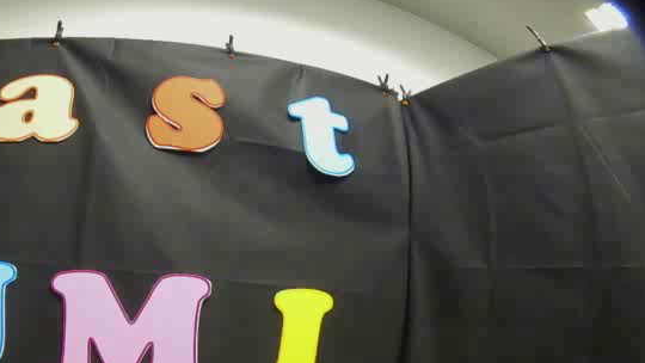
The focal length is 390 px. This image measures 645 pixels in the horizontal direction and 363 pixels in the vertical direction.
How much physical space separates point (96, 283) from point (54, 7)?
1.05 meters

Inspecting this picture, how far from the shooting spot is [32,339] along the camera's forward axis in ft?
1.89

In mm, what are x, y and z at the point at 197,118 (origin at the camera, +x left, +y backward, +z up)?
(314, -976, 195)

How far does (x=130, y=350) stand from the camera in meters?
0.67

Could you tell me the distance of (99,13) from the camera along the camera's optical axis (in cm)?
103.2

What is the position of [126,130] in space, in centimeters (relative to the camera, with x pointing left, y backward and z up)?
(46.5, -85.8, 16.1)

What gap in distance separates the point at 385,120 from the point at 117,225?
3.250 feet

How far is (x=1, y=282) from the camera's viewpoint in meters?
0.58

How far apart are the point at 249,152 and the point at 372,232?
0.43 metres

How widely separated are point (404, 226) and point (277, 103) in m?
0.57

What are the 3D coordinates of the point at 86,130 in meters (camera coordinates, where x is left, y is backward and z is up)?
(0.555, -0.815, 0.171)

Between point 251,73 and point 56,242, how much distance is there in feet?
2.61

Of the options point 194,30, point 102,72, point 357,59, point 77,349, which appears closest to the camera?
point 77,349

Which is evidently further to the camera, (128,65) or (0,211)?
(128,65)

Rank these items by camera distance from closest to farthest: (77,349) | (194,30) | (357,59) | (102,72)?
(77,349)
(102,72)
(194,30)
(357,59)

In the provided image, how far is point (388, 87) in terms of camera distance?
1504 millimetres

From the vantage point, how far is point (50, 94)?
80.8 centimetres

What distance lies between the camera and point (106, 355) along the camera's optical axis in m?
0.64

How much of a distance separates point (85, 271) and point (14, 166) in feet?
1.15

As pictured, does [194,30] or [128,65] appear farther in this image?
[194,30]

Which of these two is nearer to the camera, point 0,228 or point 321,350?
point 0,228

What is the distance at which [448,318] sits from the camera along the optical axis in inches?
40.72

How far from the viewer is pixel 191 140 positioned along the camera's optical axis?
942 millimetres
